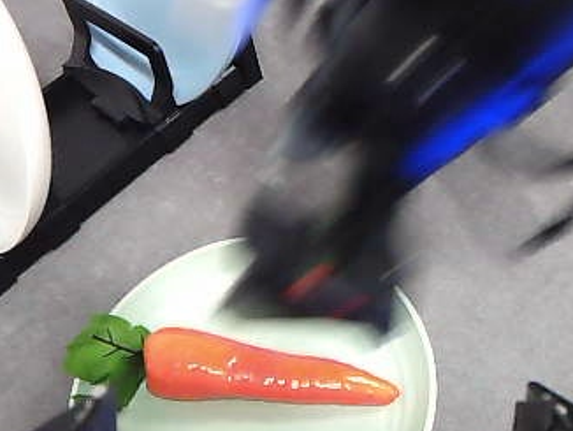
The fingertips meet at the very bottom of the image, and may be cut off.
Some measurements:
The remaining forward travel before the fingers are even with the carrot at column 190, row 365 is 27 cm.
Measured sideways from the fingers, the position of the carrot at column 190, row 365 is 7 cm left.
